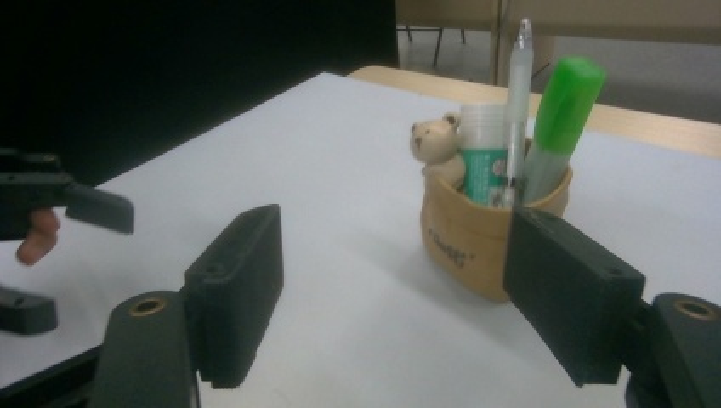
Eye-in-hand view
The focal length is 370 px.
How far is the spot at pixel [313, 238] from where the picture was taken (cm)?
That's 29.7 centimeters.

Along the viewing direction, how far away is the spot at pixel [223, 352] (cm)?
6.9 centimeters or so.

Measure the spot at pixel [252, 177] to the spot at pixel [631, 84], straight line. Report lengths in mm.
Just about 1952 millimeters.

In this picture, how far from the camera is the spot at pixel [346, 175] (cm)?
Roughly 35.6 centimeters from the viewpoint.

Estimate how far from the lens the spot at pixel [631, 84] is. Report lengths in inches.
Roughly 66.1 inches from the viewpoint.

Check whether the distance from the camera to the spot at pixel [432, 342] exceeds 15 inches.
no

